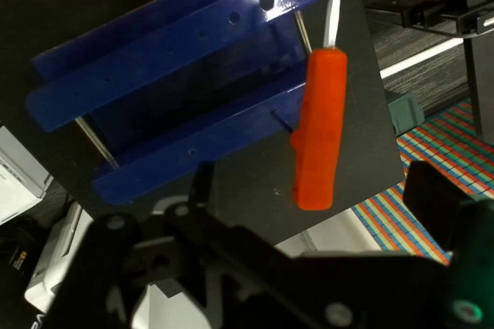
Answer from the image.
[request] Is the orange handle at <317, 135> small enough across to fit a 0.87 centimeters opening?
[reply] No
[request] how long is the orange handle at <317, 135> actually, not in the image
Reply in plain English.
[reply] I'd put the orange handle at <317, 135> at 7.6 centimeters.
